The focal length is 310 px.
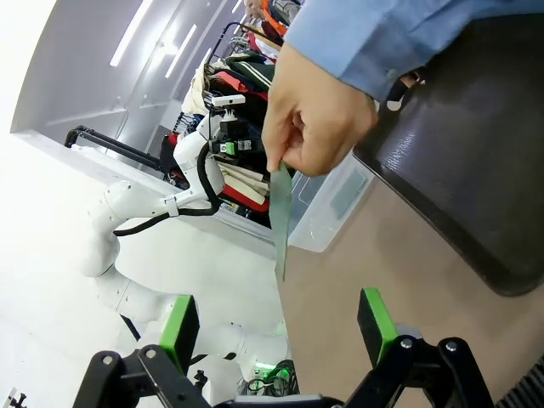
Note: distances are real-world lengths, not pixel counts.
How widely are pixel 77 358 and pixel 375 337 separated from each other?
10.105ft

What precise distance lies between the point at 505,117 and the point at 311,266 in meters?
0.55

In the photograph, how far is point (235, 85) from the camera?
1.62 m

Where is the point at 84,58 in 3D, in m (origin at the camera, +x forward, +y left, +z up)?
(2.041, 1.605, 1.304)

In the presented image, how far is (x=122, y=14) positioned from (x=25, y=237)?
2.12m

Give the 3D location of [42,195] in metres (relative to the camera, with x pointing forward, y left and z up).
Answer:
(1.666, 1.554, 0.108)

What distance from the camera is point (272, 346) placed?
2.936 ft

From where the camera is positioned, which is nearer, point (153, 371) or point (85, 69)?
point (153, 371)

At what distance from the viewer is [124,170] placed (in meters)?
1.98

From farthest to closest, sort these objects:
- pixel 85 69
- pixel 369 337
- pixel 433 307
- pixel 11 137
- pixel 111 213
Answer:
pixel 85 69
pixel 11 137
pixel 111 213
pixel 433 307
pixel 369 337

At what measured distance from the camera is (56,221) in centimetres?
174.5

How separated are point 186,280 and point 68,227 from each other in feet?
3.00

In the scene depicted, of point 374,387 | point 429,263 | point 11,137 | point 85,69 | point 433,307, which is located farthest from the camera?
point 85,69

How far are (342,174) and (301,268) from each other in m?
0.29

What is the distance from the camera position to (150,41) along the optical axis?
329.0cm

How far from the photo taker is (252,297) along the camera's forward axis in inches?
82.33

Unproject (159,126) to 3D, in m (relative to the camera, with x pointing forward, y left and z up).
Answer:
(5.945, 2.363, 1.769)

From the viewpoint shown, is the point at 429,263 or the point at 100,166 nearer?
the point at 429,263

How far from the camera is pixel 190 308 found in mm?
151

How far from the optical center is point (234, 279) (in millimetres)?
2033

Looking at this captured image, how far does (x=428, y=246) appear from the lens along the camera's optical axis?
0.41m

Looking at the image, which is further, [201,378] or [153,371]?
[201,378]

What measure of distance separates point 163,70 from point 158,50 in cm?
77.2
